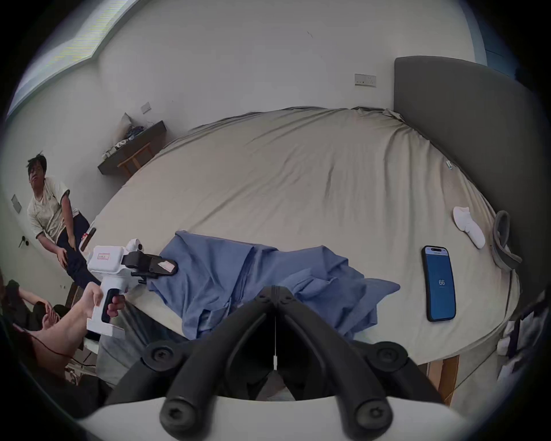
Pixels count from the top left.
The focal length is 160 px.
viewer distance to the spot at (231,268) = 27 centimetres
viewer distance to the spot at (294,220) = 35 centimetres
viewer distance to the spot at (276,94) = 107 centimetres
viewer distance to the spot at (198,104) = 119 centimetres
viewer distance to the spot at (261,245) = 30 centimetres
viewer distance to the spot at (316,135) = 65 centimetres
